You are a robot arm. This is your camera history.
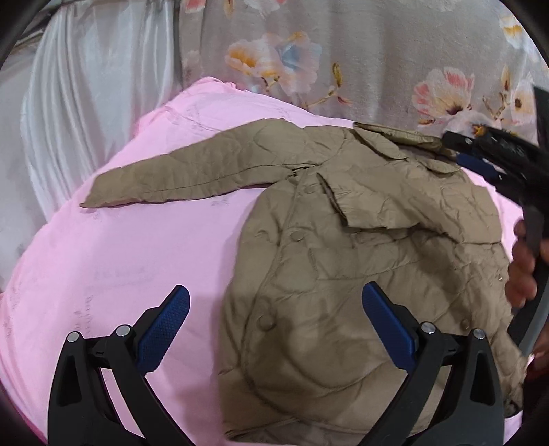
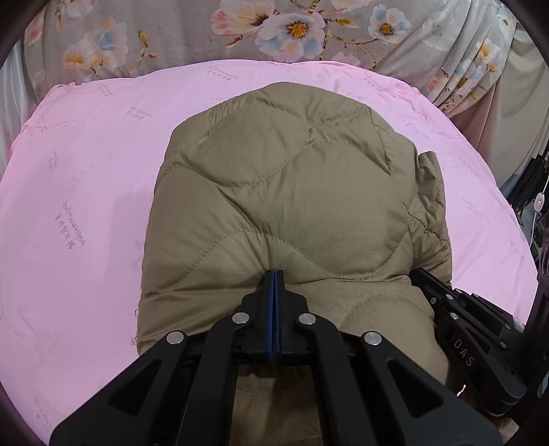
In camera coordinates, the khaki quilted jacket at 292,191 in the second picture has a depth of 4.8 in.
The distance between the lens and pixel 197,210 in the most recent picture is 4.7 in.
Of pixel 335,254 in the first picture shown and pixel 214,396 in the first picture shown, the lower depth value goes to pixel 214,396 in the first picture shown.
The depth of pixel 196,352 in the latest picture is 2.4 in.
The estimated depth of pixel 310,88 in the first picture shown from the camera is 19.8 in.
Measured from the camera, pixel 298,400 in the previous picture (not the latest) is 4.3 in away.
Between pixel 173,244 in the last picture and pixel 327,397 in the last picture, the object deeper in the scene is pixel 173,244 in the last picture.
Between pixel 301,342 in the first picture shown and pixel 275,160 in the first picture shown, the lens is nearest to pixel 301,342 in the first picture shown.
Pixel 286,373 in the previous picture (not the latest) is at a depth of 5.1 in.
